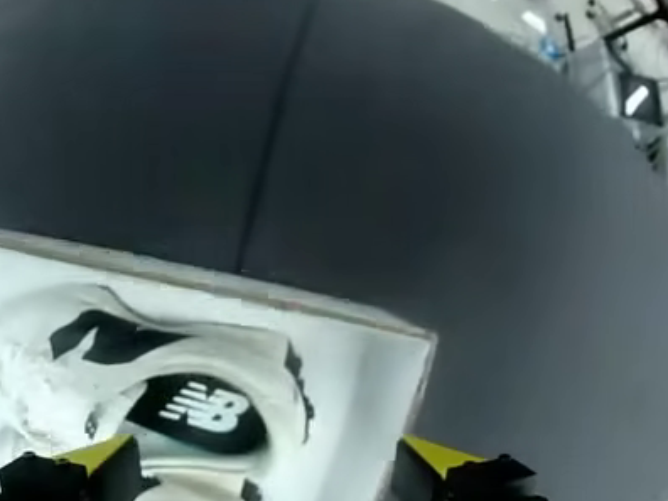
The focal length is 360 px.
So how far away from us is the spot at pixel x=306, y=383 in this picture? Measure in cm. 27.6 cm
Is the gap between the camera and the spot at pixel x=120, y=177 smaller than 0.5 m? Yes
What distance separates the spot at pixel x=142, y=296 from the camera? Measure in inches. 9.9 in
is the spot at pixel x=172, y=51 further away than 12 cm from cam Yes
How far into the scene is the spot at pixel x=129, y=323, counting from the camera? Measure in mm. 209 mm
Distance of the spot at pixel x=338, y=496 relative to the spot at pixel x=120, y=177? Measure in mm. 326 mm
